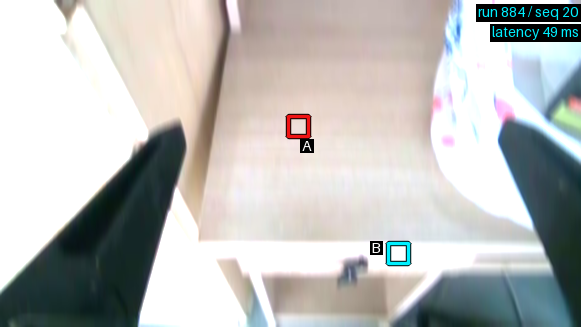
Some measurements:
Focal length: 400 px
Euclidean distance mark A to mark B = 18.6 cm
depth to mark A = 49.8 cm
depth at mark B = 42.9 cm
